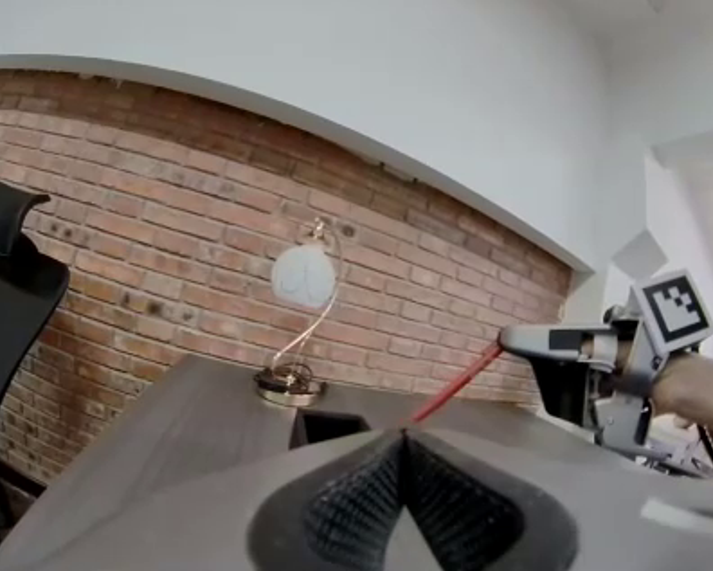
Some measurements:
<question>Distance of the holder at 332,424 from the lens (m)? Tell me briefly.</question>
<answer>Its depth is about 0.306 m.</answer>
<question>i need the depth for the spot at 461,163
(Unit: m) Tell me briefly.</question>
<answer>Somewhere near 0.723 m.</answer>
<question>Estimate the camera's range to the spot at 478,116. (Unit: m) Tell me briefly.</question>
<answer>Maybe 0.736 m.</answer>
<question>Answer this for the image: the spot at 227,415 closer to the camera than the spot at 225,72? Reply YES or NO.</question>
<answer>YES</answer>
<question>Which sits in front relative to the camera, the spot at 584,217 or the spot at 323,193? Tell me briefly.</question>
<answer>The spot at 323,193 is in front.</answer>
